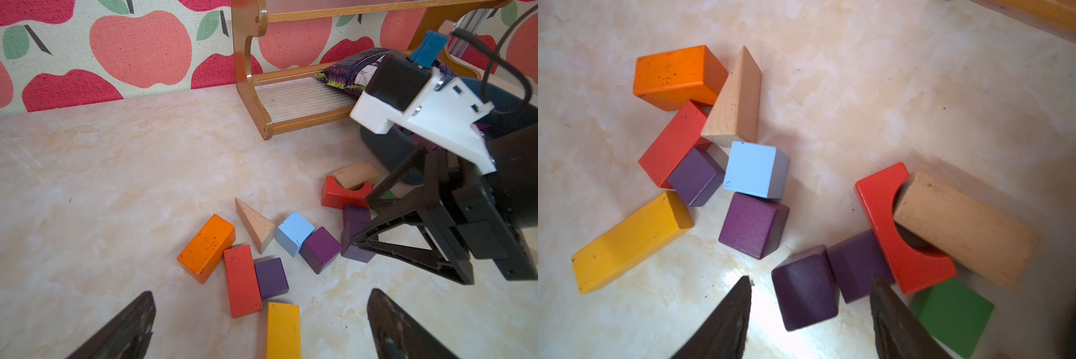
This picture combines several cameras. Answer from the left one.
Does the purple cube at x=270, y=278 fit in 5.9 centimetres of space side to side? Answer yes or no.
Yes.
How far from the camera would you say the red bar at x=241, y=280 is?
Approx. 20.8 centimetres.
